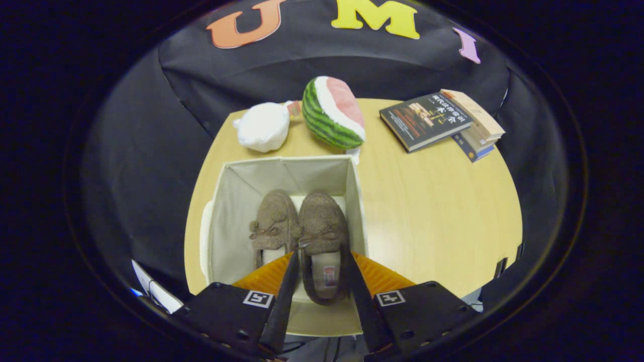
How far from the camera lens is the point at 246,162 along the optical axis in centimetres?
21.4

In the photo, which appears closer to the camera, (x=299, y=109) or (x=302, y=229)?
(x=302, y=229)

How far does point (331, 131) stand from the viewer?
330mm

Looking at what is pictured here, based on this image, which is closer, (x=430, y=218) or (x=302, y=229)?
(x=302, y=229)

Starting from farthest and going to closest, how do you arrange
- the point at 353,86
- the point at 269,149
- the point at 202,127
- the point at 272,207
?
the point at 202,127, the point at 353,86, the point at 269,149, the point at 272,207

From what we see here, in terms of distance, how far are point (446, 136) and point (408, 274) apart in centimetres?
41.2

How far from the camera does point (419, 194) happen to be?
0.335 meters

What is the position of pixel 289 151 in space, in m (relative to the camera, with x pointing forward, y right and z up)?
(0.421, -0.100, 0.101)

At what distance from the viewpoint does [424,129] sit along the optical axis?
0.364 metres

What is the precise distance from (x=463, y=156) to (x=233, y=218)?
0.643m

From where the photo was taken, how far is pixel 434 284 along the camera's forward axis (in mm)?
62

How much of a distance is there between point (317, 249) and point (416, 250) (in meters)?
0.209

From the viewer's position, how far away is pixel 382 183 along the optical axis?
14.07 inches

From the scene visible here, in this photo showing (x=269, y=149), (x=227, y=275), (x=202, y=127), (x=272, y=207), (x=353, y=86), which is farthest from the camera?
(x=202, y=127)

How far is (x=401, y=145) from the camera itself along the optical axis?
1.363 ft

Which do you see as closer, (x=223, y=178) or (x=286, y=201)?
(x=223, y=178)

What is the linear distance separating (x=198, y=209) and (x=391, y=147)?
570 mm

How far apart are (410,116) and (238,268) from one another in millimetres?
580

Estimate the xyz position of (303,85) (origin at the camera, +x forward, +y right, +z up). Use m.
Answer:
(0.552, -0.099, 0.475)

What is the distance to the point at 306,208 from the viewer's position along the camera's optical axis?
26.0 cm

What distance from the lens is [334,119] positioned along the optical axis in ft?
1.042

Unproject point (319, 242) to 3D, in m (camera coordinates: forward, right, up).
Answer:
(0.214, -0.010, -0.093)

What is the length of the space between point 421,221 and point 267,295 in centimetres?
33.4
